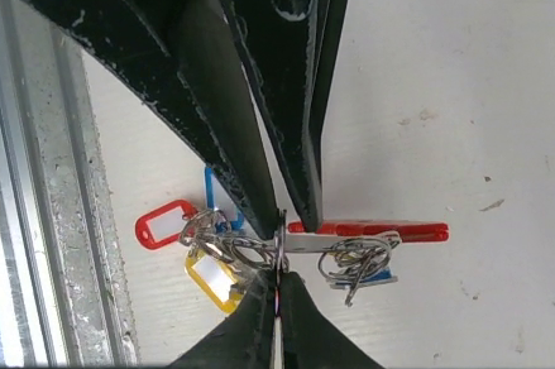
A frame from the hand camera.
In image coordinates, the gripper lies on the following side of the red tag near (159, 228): right.
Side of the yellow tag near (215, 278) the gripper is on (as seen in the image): right
